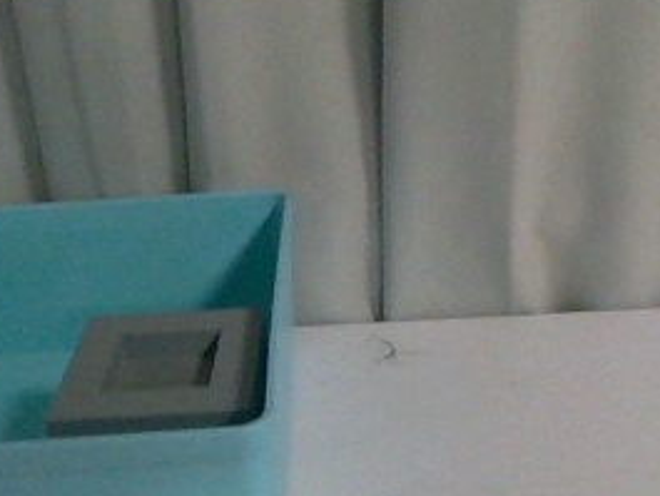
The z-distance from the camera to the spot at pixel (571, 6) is 21 in.
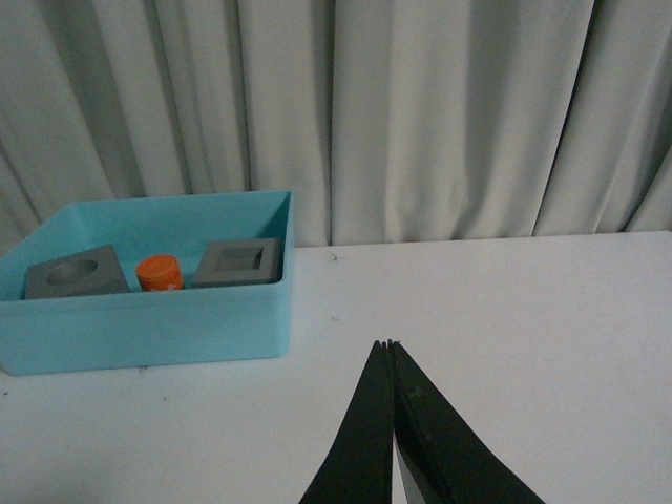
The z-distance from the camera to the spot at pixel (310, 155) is 23 in.
